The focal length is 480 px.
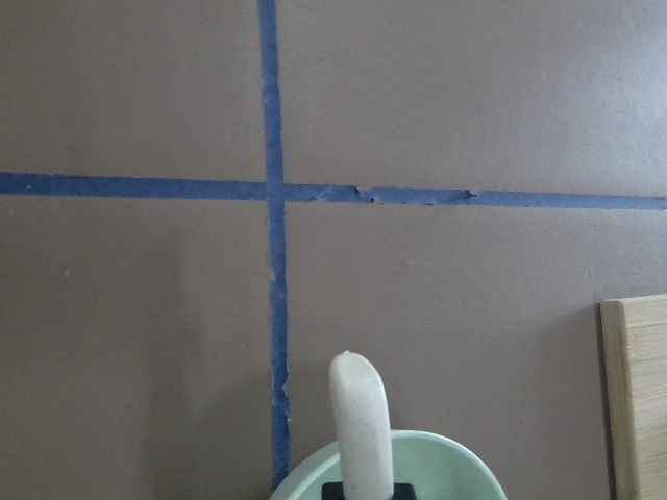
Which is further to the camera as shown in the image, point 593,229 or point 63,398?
point 593,229

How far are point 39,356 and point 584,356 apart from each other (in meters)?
0.329

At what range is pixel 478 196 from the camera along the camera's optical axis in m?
0.313

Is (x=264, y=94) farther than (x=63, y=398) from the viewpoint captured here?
Yes

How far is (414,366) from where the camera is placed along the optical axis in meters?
0.284

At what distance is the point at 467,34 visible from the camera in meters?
0.321

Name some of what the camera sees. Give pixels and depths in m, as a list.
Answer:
- spoon (360,411): 0.158 m

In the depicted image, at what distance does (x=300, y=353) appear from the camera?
25.8cm

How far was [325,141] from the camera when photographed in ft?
0.902

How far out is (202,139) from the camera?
0.248 m

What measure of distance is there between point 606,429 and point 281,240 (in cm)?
26.6

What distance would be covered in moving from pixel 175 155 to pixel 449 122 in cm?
17.0

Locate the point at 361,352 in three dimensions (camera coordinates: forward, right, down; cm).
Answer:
(27.2, 1.5, 5.6)

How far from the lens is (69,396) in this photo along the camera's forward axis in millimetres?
216

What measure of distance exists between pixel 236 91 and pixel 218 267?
0.309 ft

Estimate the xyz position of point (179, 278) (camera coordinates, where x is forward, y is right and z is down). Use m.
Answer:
(0.238, -0.076, 0.013)

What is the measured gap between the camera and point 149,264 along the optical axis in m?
0.233

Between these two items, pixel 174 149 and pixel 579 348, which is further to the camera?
pixel 579 348
